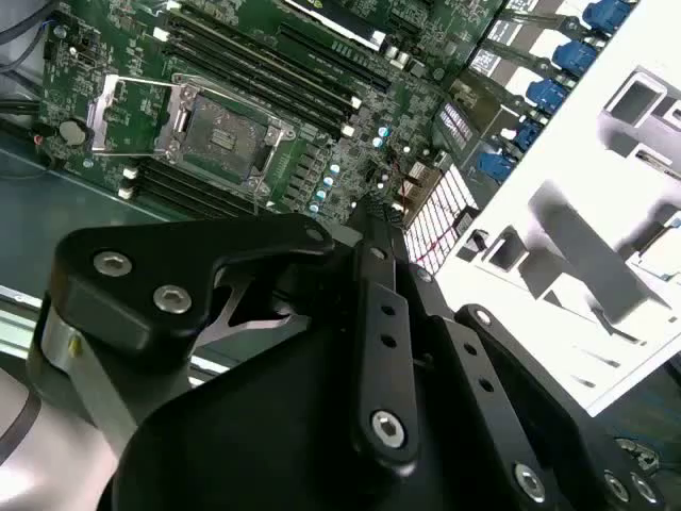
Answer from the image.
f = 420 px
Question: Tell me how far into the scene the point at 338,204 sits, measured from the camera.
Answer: The camera sees the point at 338,204 at a depth of 37.3 cm.

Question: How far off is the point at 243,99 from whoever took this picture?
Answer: The point at 243,99 sits 32.7 cm from the camera.

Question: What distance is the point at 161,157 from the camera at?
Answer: The photo places the point at 161,157 at a depth of 35.4 cm.

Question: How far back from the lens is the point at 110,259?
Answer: The depth of the point at 110,259 is 7.6 cm.

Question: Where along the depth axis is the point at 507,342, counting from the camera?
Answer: The range from the camera to the point at 507,342 is 10.7 cm.

